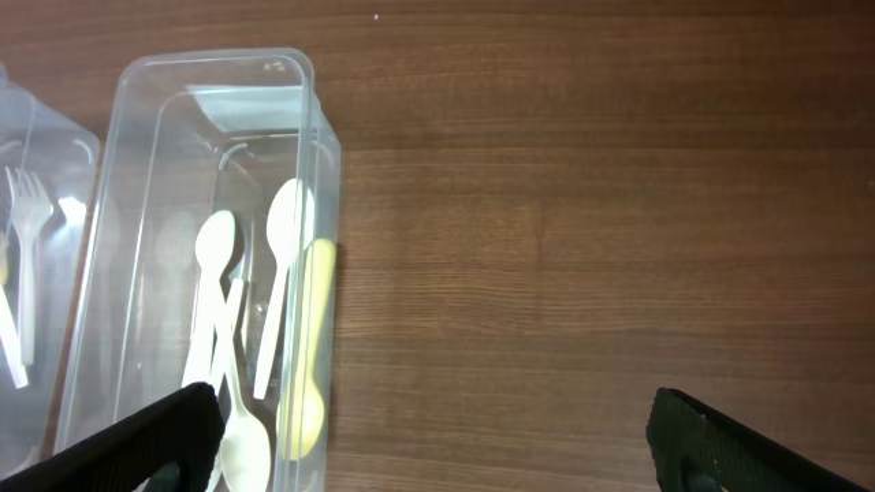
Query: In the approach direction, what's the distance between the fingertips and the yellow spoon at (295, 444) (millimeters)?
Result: The yellow spoon at (295, 444) is 144 mm ahead.
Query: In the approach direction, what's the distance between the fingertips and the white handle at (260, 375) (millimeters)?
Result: The white handle at (260, 375) is 190 mm ahead.
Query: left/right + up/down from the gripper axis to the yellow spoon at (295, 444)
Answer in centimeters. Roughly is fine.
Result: Aligning the claw with the yellow spoon at (295, 444) in the end effector's frame takes 9 cm left and 18 cm down.
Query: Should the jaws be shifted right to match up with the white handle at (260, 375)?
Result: nope
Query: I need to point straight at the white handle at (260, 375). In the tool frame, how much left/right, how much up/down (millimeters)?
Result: Move the gripper 132 mm left and 157 mm down.
